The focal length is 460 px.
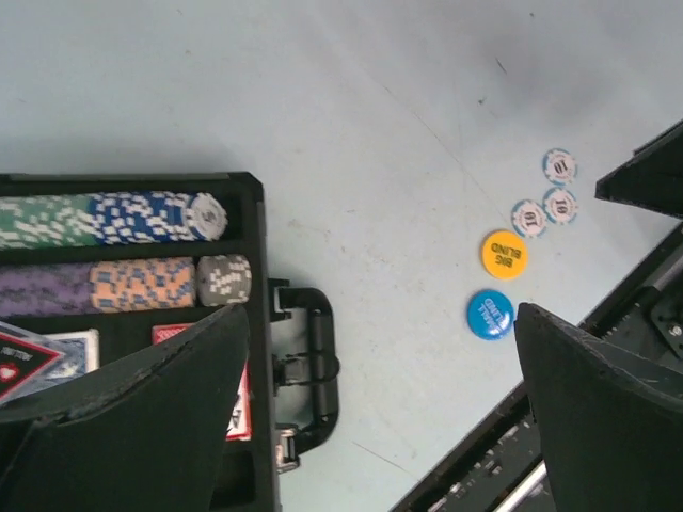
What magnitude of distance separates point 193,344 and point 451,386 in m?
0.38

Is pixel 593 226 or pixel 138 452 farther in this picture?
pixel 593 226

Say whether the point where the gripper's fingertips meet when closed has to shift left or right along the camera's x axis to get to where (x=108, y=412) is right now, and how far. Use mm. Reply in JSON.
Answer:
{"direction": "left", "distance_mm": 51}

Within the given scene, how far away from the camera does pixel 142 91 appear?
0.43m

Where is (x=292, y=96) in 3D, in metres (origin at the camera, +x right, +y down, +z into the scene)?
(-0.046, -0.155, 0.451)

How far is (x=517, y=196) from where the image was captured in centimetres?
47.1

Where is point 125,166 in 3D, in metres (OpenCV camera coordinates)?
(-0.191, -0.079, 0.427)

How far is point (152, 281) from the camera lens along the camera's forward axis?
354 mm

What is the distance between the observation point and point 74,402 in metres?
0.08

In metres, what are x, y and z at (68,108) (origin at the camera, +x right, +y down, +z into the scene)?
(-0.238, -0.130, 0.426)

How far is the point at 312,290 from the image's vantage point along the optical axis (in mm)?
413

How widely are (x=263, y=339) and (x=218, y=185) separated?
0.13 metres

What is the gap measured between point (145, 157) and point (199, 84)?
84 mm

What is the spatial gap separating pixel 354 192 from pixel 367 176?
0.02 meters

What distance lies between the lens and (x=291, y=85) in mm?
452

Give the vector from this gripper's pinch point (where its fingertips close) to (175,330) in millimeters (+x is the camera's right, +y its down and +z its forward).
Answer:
(-138, 38, 213)

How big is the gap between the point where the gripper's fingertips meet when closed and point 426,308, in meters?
0.31

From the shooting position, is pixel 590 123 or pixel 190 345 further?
pixel 590 123

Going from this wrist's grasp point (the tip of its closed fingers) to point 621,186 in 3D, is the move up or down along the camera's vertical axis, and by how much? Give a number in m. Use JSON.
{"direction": "up", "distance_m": 0.067}

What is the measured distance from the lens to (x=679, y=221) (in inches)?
19.41

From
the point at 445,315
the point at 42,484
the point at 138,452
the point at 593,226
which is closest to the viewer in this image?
the point at 42,484

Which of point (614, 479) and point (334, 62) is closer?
point (614, 479)

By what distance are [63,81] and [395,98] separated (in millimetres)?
301

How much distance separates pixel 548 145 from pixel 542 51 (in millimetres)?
108

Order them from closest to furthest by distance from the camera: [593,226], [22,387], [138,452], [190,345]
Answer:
[138,452] < [190,345] < [22,387] < [593,226]

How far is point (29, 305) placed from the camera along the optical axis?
1.132 ft

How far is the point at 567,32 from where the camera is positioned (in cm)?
49.7
